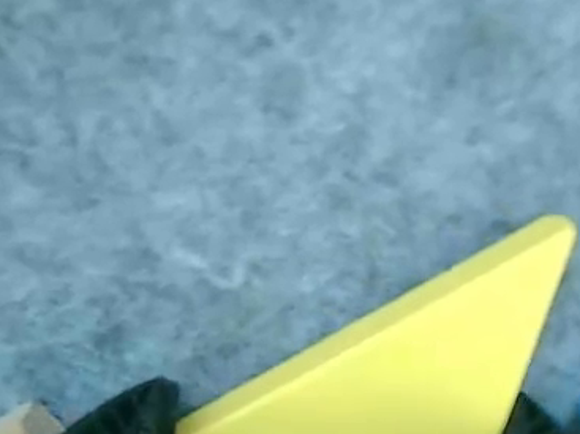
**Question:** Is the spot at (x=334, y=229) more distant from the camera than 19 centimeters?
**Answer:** no

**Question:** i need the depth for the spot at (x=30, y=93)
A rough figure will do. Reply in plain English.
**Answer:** Depth: 10 centimeters.

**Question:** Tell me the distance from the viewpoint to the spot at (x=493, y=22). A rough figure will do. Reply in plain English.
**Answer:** Looks like 10 centimeters.

